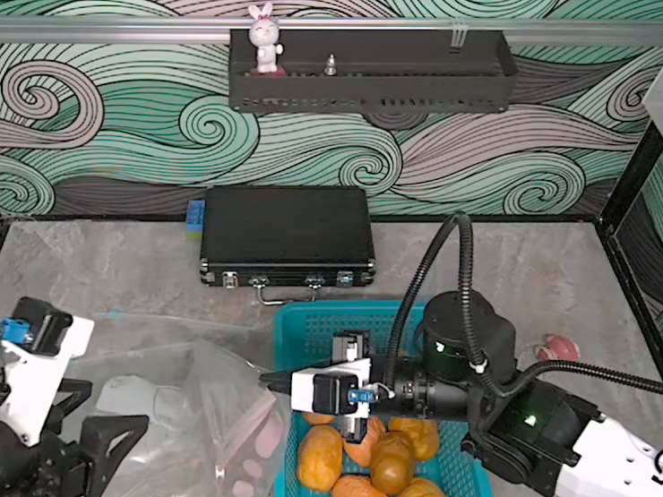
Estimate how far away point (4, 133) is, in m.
1.139
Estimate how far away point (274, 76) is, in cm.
95.7
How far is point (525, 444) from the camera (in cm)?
50.8
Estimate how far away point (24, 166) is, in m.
1.193
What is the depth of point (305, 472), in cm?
86.7
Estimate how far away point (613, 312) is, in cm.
110.0
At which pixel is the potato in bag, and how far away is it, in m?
(391, 464), 0.836 m
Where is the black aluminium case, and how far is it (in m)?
(240, 224), 1.166 m
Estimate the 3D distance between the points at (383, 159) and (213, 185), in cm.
31.7
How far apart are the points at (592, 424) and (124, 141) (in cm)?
89.7
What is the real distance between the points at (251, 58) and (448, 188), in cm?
49.3
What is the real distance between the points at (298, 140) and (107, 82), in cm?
33.8
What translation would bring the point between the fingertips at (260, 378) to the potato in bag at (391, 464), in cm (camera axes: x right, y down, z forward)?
16.5, 14.4, 20.6
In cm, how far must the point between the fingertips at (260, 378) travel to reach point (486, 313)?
22.4
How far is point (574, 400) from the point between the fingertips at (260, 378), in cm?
27.7
